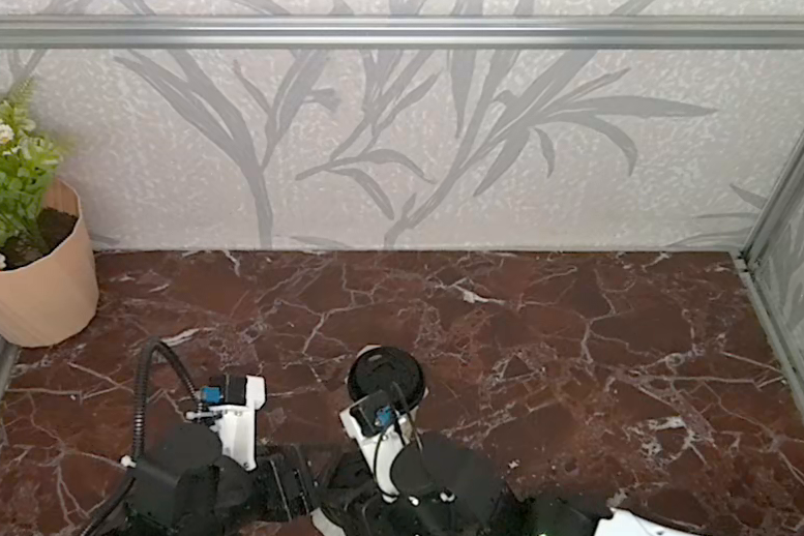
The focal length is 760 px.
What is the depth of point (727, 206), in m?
1.209
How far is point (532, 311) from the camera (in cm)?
116.4
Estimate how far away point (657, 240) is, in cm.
126.9
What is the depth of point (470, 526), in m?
0.576
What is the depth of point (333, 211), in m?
1.215
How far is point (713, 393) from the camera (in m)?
1.067
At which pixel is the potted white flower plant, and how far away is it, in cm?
(15, 234), 105.7 cm
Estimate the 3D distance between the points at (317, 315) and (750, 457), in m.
0.627
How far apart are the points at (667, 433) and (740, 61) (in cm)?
50.9
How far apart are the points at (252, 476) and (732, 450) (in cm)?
66.3
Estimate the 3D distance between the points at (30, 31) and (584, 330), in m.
0.858
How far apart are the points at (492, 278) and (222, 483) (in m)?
0.647
